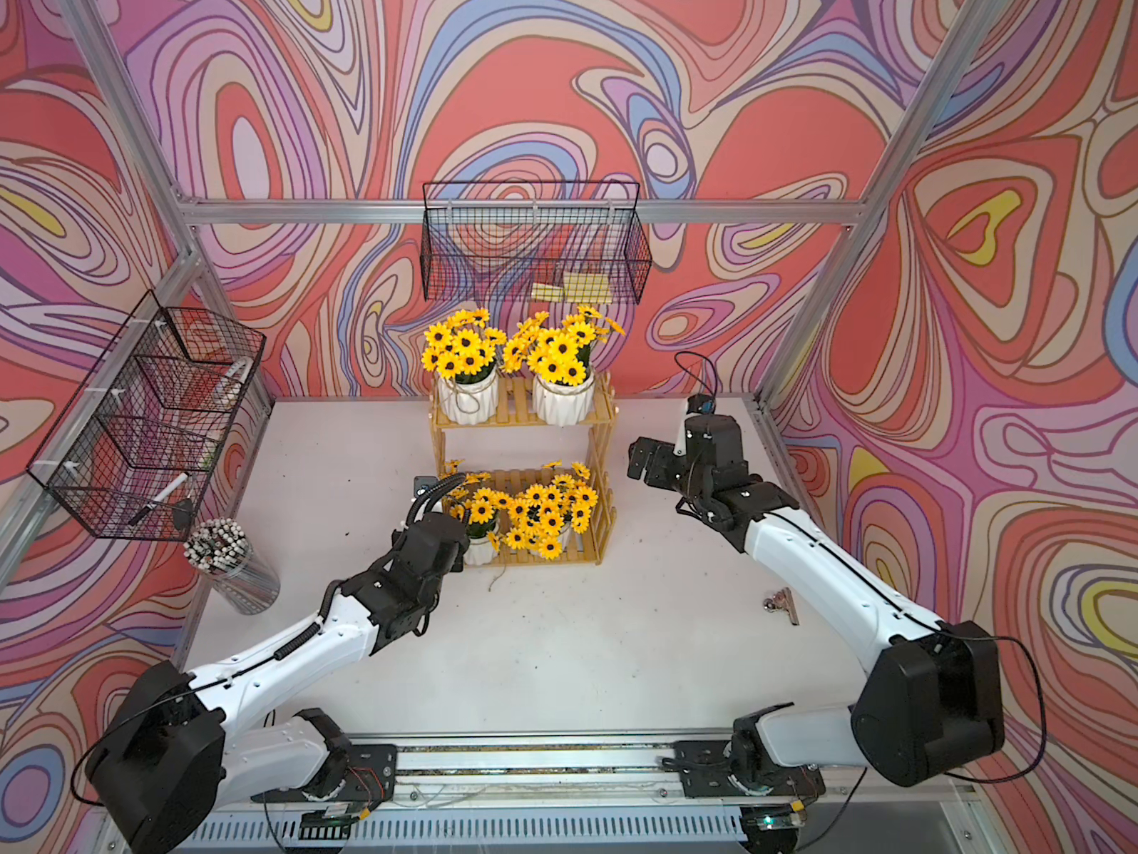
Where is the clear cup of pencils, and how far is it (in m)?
(219, 548), 0.771 m
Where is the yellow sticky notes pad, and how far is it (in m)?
(595, 288), 0.847 m
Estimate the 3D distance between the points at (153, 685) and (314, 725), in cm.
27.3
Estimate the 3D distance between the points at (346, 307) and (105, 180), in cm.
42.6
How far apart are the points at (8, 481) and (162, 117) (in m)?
0.590
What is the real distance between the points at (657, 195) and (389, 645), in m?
0.857
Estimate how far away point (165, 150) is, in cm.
84.4
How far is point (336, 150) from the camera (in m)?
0.863
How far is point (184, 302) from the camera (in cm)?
88.9
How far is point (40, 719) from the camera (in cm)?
63.4
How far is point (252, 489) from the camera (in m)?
1.085
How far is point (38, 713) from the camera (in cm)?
63.6
